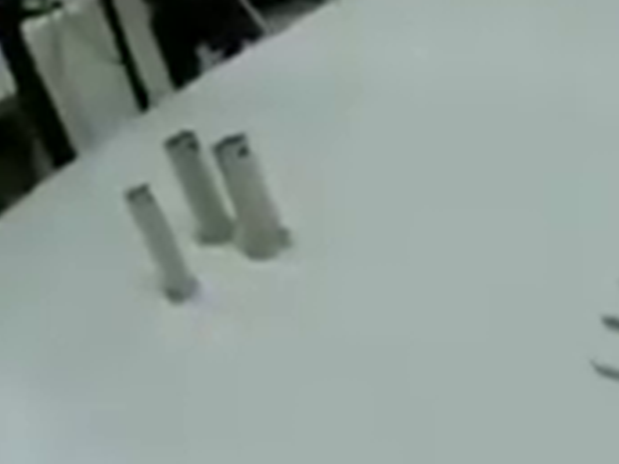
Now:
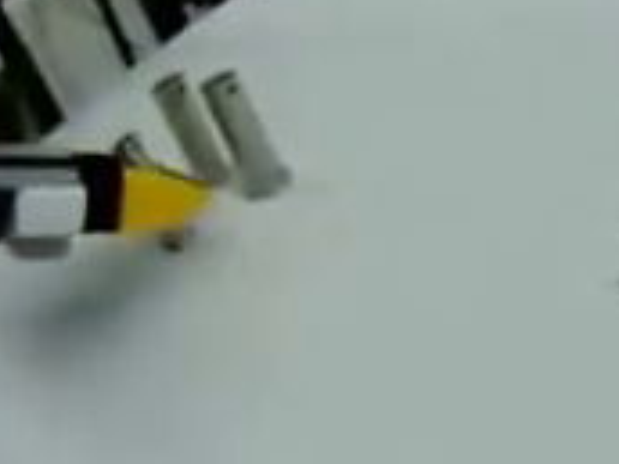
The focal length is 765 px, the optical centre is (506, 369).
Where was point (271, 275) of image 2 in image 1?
[265, 334]
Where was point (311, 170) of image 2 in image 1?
[309, 233]
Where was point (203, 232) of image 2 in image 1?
[205, 286]
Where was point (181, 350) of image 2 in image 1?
[175, 399]
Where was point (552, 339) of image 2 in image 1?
[525, 415]
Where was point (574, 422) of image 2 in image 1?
out of view
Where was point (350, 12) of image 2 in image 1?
[358, 77]
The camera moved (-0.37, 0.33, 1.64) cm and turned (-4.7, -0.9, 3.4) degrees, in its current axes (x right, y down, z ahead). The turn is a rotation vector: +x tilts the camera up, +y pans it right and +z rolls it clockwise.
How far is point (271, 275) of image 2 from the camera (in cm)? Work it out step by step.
Same point in image 1: (265, 334)
Lens distortion: too large to triangulate
Depth ≈ 31.1 cm
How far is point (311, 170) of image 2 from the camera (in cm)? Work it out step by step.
Same point in image 1: (309, 233)
Lens distortion: too large to triangulate
Depth ≈ 36.6 cm
